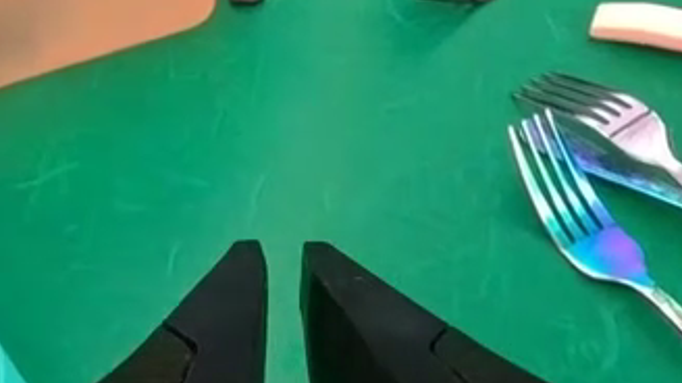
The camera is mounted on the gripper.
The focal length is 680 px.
### From the surface at 342,257, how far is the surface at 489,59, in cm? Leave out the unit.
23.9

### Measure how far the surface at 660,40 and the surface at 146,371 are from each other. Report lengths in cm. Leave out the unit.
30.9

### Tell me the distance between the surface at 109,344 and the surface at 653,246. Report lengths in cm. Leave out the unit.
20.0

### Depth comparison between the surface at 146,371 and the surface at 383,304: which is farther?
surface at 383,304

